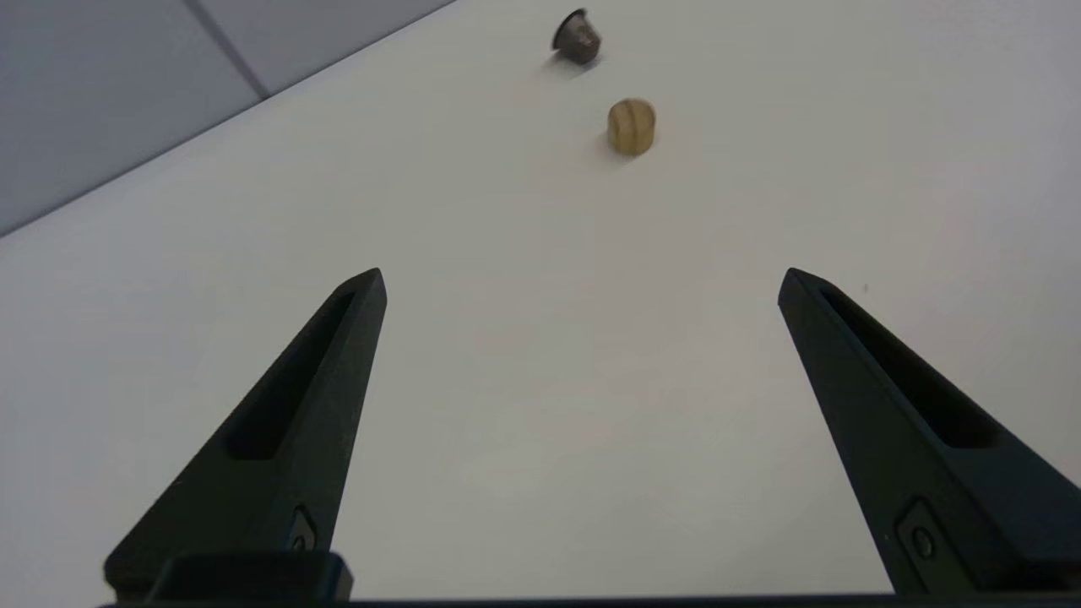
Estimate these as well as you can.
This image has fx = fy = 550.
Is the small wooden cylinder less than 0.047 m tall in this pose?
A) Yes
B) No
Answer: A
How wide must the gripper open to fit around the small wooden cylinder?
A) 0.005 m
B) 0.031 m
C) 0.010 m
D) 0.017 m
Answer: B
